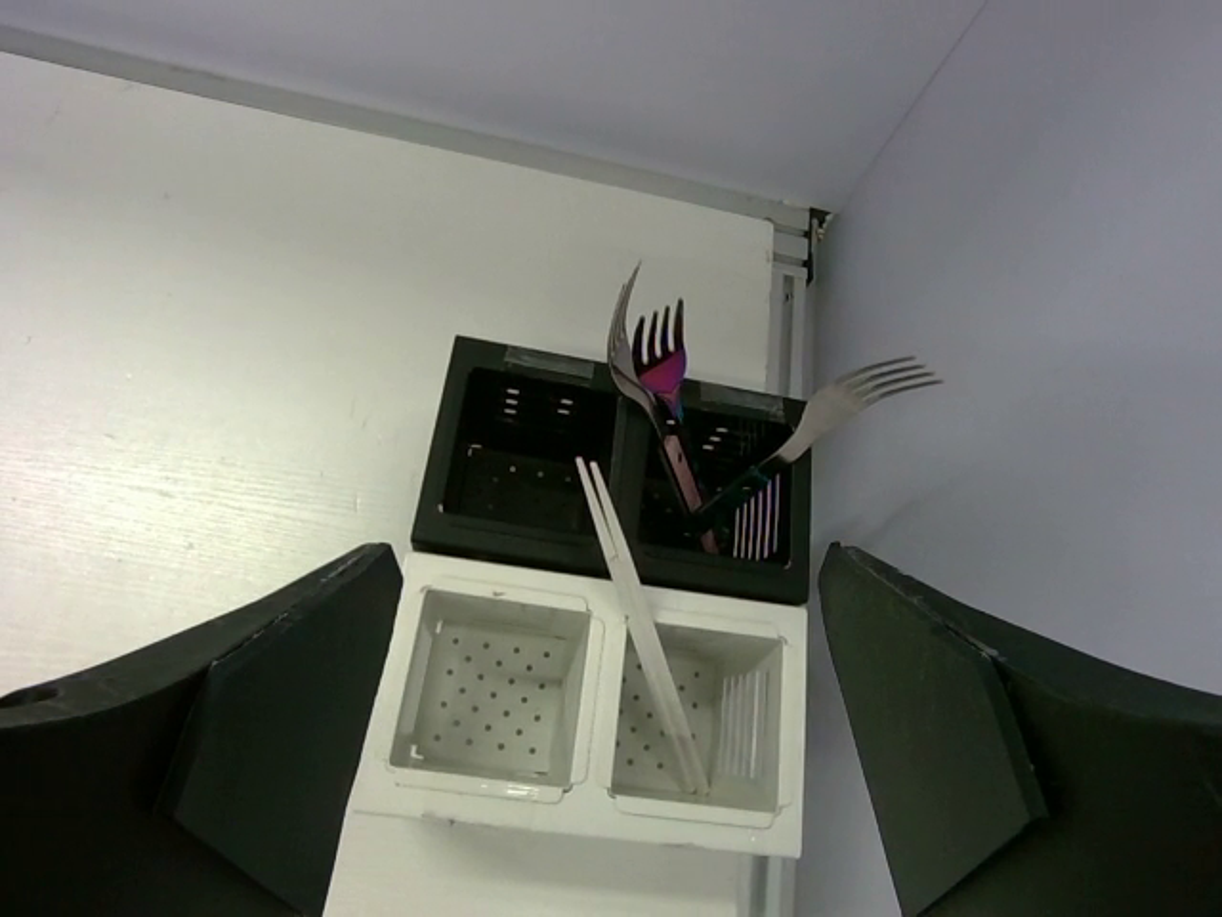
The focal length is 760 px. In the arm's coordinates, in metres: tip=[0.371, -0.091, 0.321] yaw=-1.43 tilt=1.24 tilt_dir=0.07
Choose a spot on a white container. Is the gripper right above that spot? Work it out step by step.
White container: at (485, 574)
Spot straight below the gripper: (509, 686)
Offset right in the image ≈ -0.019 m
Offset up in the image ≈ 0.039 m
Image right, in the arm's axes = (cos(yaw), sin(yaw)) = (cos(-1.43), sin(-1.43)) = (0.140, -0.990)
Image up, in the arm's axes = (-sin(yaw), cos(yaw)) = (0.990, 0.140)
Move = offset right × image right + offset up × image up = -0.019 × (0.140, -0.990) + 0.039 × (0.990, 0.140) = (0.036, 0.024) m
New position = tip + move = (0.371, -0.091) + (0.036, 0.024) = (0.407, -0.067) m
Length of the move = √(0.036² + 0.024²) = 0.043 m
Lined up (within 0.02 m)? 0.043 ≥ 0.02, so no
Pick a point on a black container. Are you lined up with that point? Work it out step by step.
Black container: at (516, 541)
Spot straight below the gripper: (509, 686)
Offset right in the image ≈ -0.006 m
Offset up in the image ≈ 0.054 m
Image right, in the arm's axes = (cos(yaw), sin(yaw)) = (cos(-1.43), sin(-1.43)) = (0.140, -0.990)
Image up, in the arm's axes = (-sin(yaw), cos(yaw)) = (0.990, 0.140)
Move = offset right × image right + offset up × image up = -0.006 × (0.140, -0.990) + 0.054 × (0.990, 0.140) = (0.053, 0.014) m
New position = tip + move = (0.371, -0.091) + (0.053, 0.014) = (0.424, -0.077) m
Length of the move = √(0.053² + 0.014²) = 0.055 m
Lined up (within 0.02 m)? 0.055 ≥ 0.02, so no
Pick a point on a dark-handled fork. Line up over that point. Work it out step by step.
Dark-handled fork: at (842, 411)
Spot straight below the gripper: (509, 686)
Offset right in the image ≈ 0.146 m
Offset up in the image ≈ 0.118 m
Image right, in the arm's axes = (cos(yaw), sin(yaw)) = (cos(-1.43), sin(-1.43)) = (0.140, -0.990)
Image up, in the arm's axes = (-sin(yaw), cos(yaw)) = (0.990, 0.140)
Move = offset right × image right + offset up × image up = 0.146 × (0.140, -0.990) + 0.118 × (0.990, 0.140) = (0.137, -0.128) m
New position = tip + move = (0.371, -0.091) + (0.137, -0.128) = (0.508, -0.219) m
Length of the move = √(0.137² + (-0.128)²) = 0.187 m
Lined up to begin with (within 0.02 m)? 0.187 ≥ 0.02, so no
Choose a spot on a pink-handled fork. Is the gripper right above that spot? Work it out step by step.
Pink-handled fork: at (678, 463)
Spot straight below the gripper: (509, 686)
Offset right in the image ≈ 0.078 m
Offset up in the image ≈ 0.106 m
Image right, in the arm's axes = (cos(yaw), sin(yaw)) = (cos(-1.43), sin(-1.43)) = (0.140, -0.990)
Image up, in the arm's axes = (-sin(yaw), cos(yaw)) = (0.990, 0.140)
Move = offset right × image right + offset up × image up = 0.078 × (0.140, -0.990) + 0.106 × (0.990, 0.140) = (0.116, -0.062) m
New position = tip + move = (0.371, -0.091) + (0.116, -0.062) = (0.487, -0.153) m
Length of the move = √(0.116² + (-0.062)²) = 0.132 m
Lined up (within 0.02 m)? 0.132 ≥ 0.02, so no
